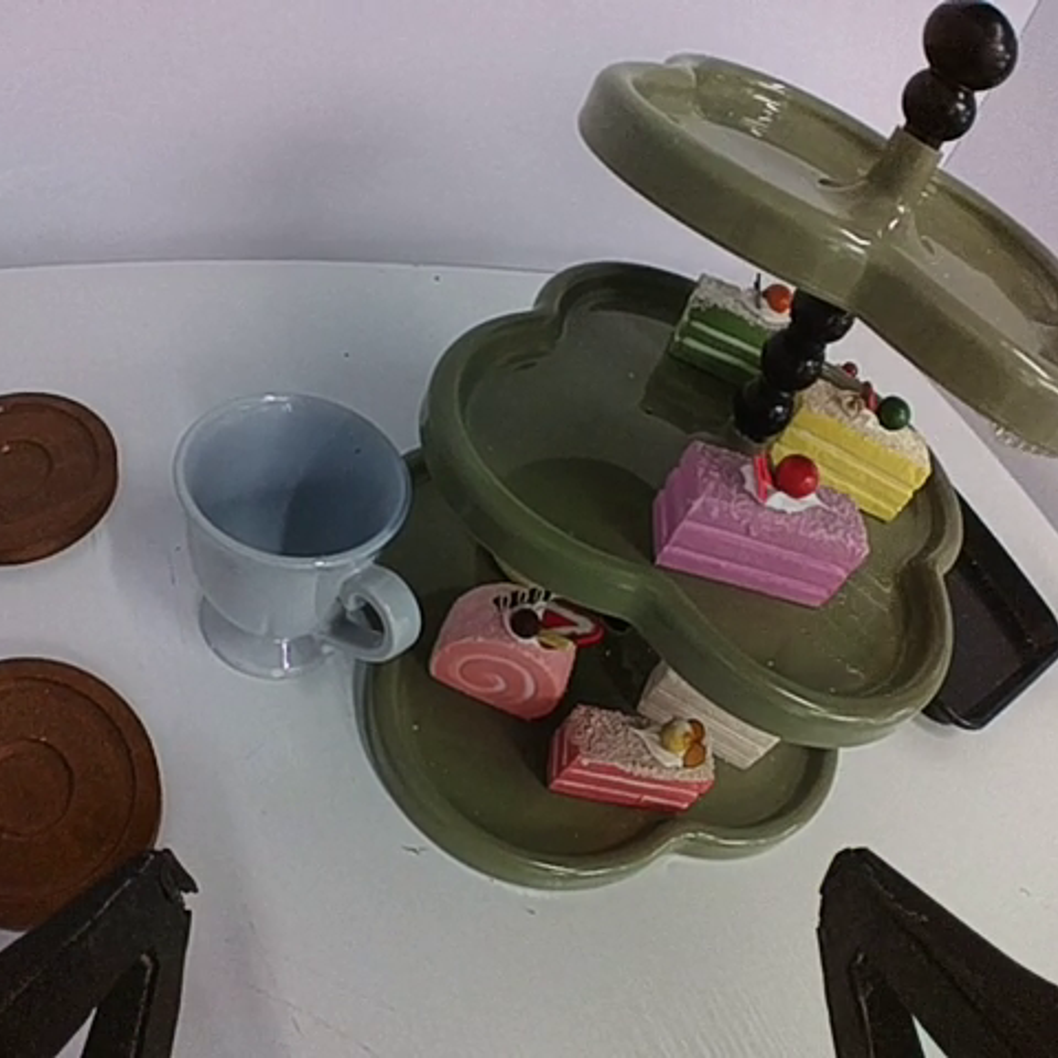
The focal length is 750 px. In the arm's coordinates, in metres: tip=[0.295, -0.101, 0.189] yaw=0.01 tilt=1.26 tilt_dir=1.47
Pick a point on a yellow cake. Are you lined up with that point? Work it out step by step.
Yellow cake: pixel (878, 463)
Going straight down, the gripper lands at: (336, 1024)
Gap right in the picture ≈ 0.166 m
Gap up in the picture ≈ 0.182 m
Picture right, in the arm's axes = (cos(yaw), sin(yaw)) = (cos(0.01), sin(0.01)) = (1.000, 0.010)
Picture up, in the arm's axes = (-sin(yaw), cos(yaw)) = (-0.010, 1.000)
Move = gap right × picture right + gap up × picture up = 0.166 × (1.000, 0.010) + 0.182 × (-0.010, 1.000) = (0.164, 0.184) m
Goal = tip + move = (0.295, -0.101) + (0.164, 0.184) = (0.459, 0.083) m
Distance to move = √(0.164² + 0.184²) = 0.246 m
Lined up (within 0.02 m)? 0.246 ≥ 0.02, so no
